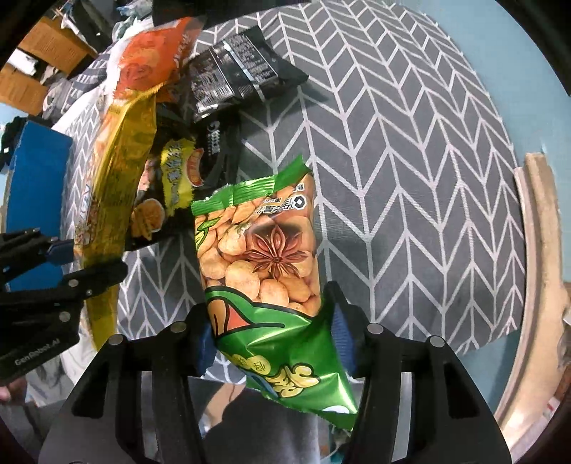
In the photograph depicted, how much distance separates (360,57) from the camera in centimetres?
14.1

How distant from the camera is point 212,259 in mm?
93

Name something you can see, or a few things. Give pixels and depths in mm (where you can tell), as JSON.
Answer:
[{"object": "black packet", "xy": [236, 68], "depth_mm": 139}, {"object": "yellow snack packet", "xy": [118, 171]}, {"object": "green bean packet", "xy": [264, 257], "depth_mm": 90}, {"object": "blue box", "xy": [36, 178]}, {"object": "small yellow packet", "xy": [178, 171], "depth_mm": 143}, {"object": "grey chevron cloth", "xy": [410, 178], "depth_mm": 129}]

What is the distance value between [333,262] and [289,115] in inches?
4.46

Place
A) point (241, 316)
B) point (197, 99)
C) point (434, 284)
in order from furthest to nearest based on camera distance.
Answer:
point (197, 99), point (434, 284), point (241, 316)

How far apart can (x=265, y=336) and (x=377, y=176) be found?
0.121 m

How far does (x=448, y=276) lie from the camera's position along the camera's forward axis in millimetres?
117

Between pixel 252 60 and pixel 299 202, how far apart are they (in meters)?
0.137

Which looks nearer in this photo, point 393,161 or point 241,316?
point 241,316

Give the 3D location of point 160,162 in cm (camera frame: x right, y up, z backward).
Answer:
(-8.9, 5.2, -14.3)

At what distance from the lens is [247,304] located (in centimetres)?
8.6

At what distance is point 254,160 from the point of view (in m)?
0.156

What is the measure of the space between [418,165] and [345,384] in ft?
0.480

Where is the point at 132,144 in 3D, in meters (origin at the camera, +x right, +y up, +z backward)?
(-0.082, 0.049, -0.096)

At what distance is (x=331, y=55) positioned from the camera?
14.8 centimetres

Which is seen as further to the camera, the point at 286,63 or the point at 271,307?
the point at 286,63

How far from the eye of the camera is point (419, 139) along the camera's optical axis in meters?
0.128

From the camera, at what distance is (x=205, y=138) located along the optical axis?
147 millimetres
